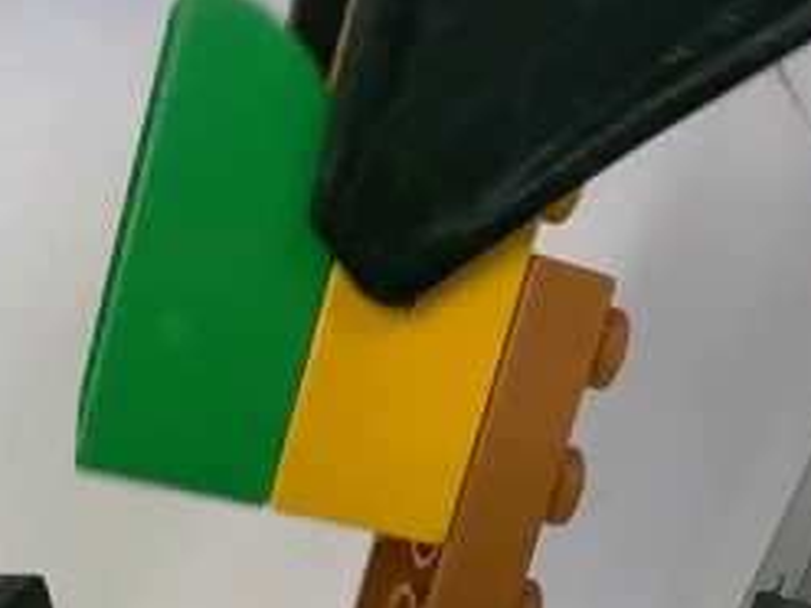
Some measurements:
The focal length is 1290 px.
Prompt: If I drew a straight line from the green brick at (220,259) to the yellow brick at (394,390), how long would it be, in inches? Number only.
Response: 0.8

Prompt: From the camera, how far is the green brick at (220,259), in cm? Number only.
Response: 12.0

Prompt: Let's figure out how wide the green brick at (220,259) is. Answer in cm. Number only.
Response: 2.0

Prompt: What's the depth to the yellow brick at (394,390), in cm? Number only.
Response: 12.8

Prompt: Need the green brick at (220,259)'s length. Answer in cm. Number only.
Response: 4.4

